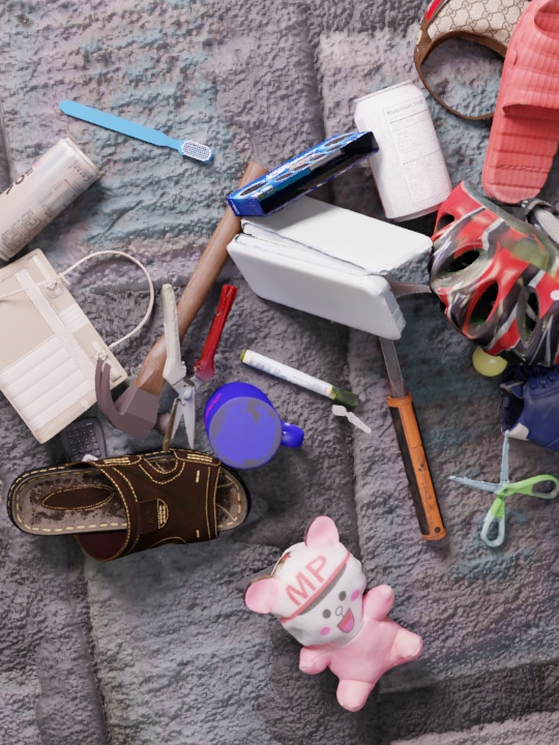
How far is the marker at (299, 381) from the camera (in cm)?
108.2
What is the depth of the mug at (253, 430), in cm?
105.0
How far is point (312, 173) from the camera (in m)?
0.978
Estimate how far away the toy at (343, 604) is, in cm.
110.7
